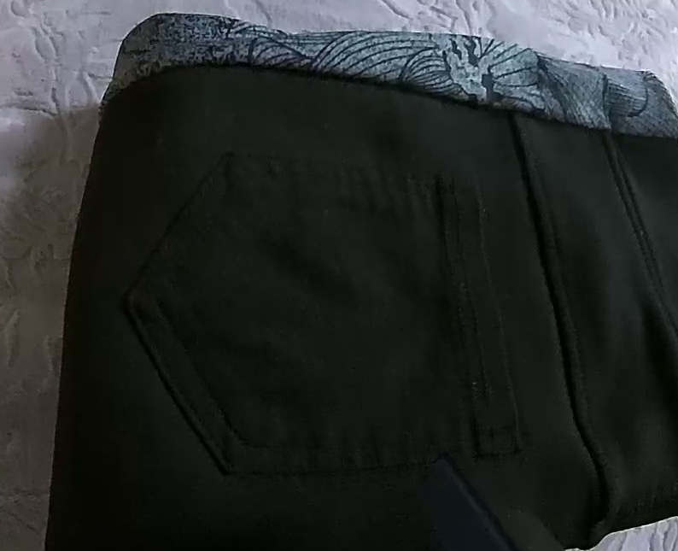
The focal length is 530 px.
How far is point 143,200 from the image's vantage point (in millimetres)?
155

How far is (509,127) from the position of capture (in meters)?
0.206

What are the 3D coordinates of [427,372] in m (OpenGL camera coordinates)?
(0.029, -0.030, -0.164)

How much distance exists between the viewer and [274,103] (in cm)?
17.6

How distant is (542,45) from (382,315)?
0.222m

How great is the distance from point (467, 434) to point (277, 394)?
6.4 cm

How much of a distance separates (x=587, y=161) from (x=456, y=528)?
17.2 cm

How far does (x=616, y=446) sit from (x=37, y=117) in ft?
0.944

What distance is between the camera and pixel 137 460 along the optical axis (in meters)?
0.131

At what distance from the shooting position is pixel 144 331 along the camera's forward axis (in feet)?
0.470

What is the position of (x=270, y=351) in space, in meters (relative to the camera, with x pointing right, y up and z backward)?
(-0.020, -0.022, -0.151)

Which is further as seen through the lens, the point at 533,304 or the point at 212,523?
the point at 533,304

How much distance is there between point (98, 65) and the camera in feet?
0.742

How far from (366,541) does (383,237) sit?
0.095m

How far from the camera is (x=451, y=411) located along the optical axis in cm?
16.2

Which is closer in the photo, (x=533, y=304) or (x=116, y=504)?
(x=116, y=504)

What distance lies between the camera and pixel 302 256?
0.164 meters

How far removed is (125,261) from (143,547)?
0.085 meters

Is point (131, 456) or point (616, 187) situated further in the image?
point (616, 187)

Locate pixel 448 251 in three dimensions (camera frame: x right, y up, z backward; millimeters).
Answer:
(39, 8, -180)

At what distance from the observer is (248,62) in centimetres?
17.7
